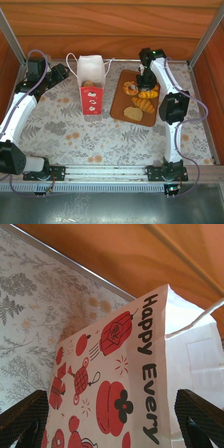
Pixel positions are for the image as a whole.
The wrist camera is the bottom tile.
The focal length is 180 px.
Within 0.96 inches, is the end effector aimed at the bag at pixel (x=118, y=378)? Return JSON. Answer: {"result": false}
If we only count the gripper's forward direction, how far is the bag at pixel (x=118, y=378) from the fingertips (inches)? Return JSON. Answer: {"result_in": 3.2}
